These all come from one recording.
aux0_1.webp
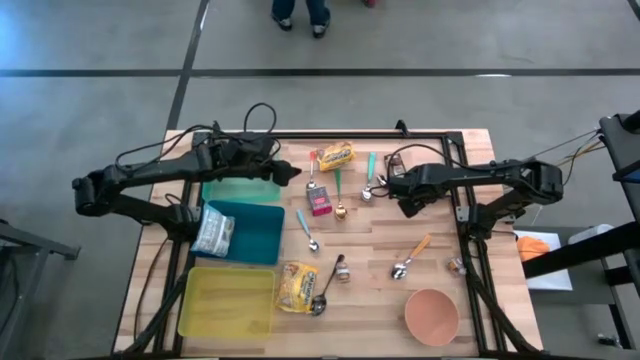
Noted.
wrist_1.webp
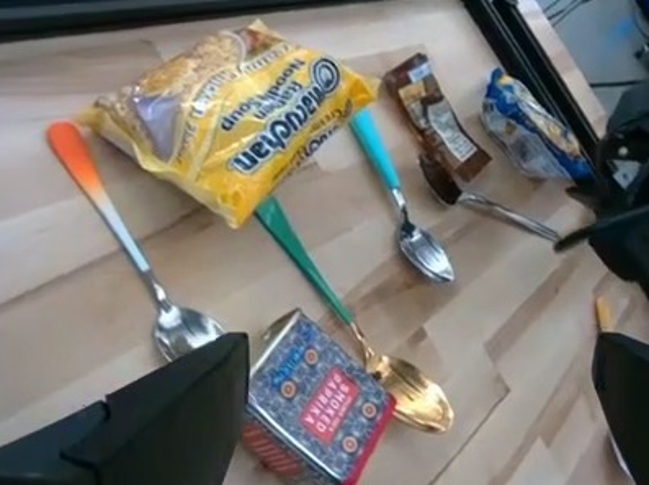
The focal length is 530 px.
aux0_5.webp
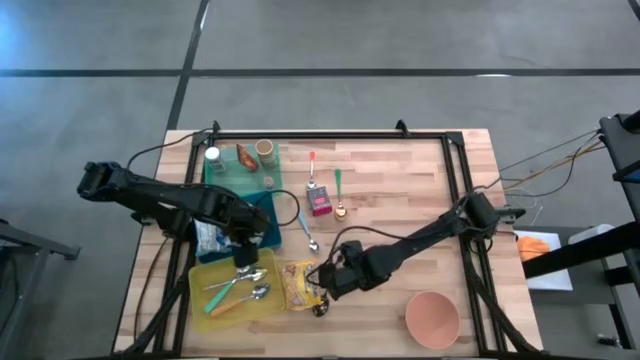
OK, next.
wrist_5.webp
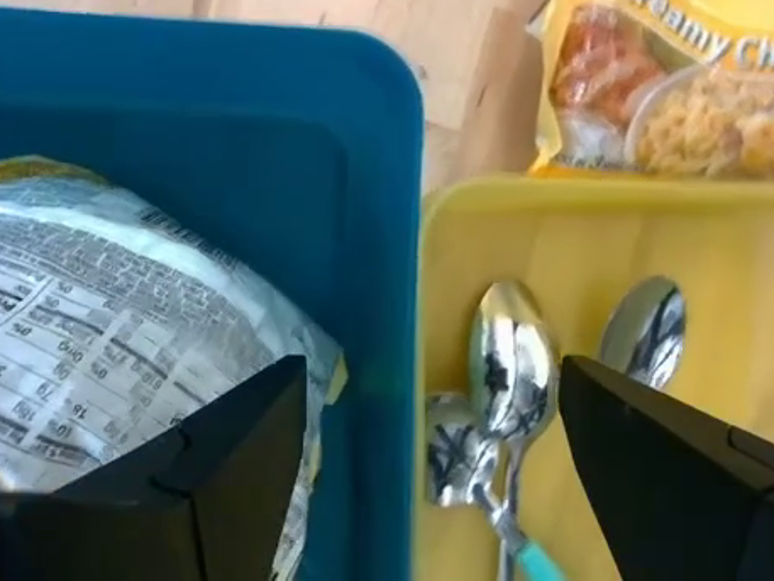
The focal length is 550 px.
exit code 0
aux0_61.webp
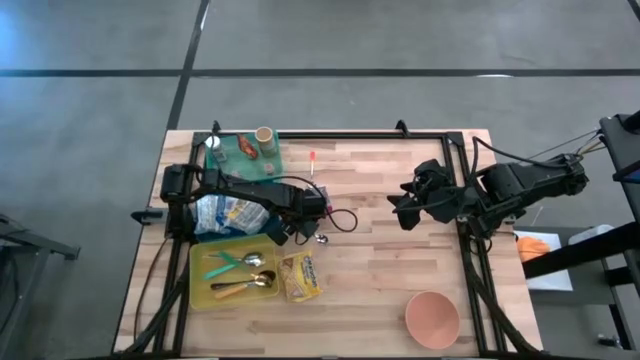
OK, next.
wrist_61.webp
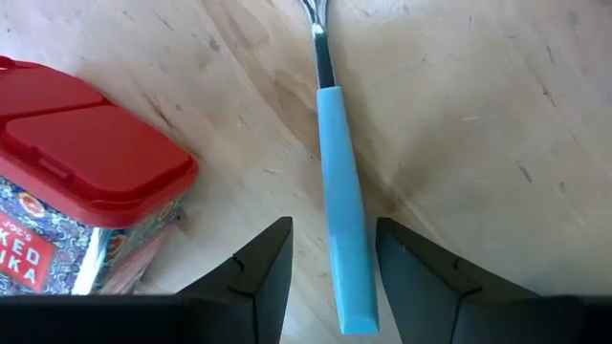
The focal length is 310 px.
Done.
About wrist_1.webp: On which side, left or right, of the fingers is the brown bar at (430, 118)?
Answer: Right.
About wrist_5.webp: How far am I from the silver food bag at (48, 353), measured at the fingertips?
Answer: 76 mm.
